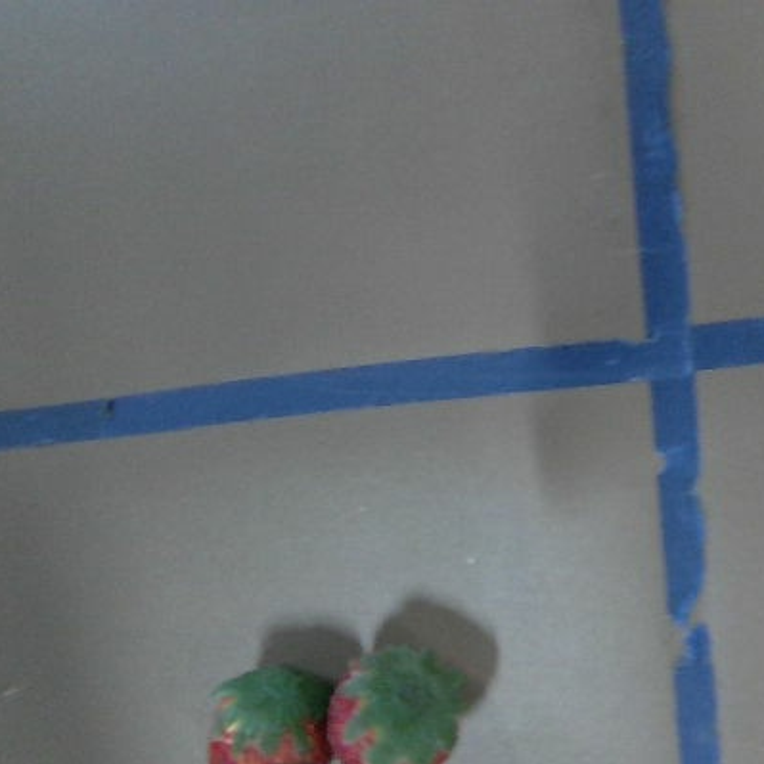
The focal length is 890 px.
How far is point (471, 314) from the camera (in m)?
0.20
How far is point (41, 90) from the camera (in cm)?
20.4
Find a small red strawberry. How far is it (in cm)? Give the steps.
Position in the image: (395, 707)
Opposite edges: (329, 708), (456, 724)
Apparent size = √((456 - 329)² + (724 - 708)²) = 128 px
True size ≈ 2.9 cm
Distance from the camera = focal length × true size / apparent size = 890 × 2.9 / 128 = 20.2 cm
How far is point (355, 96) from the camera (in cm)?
19.1
